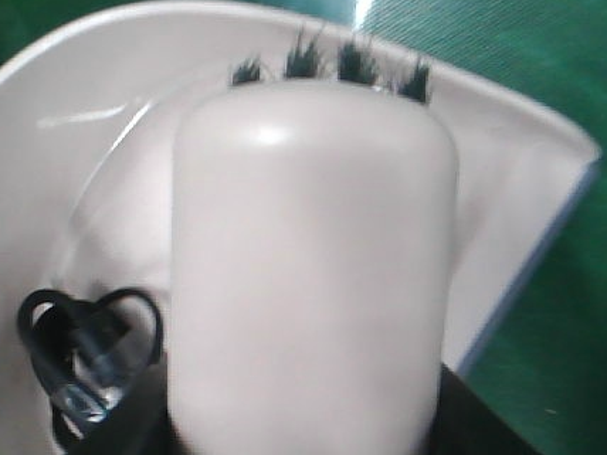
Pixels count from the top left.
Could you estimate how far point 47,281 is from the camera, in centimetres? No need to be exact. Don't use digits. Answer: Twenty-eight centimetres.
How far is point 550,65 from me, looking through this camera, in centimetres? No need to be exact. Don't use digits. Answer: Twenty-two centimetres.
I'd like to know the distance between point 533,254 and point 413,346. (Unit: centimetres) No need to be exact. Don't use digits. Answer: Fourteen centimetres.
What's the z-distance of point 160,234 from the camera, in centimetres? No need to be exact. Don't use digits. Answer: Twenty-six centimetres.
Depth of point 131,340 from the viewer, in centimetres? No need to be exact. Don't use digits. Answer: Twenty-seven centimetres.
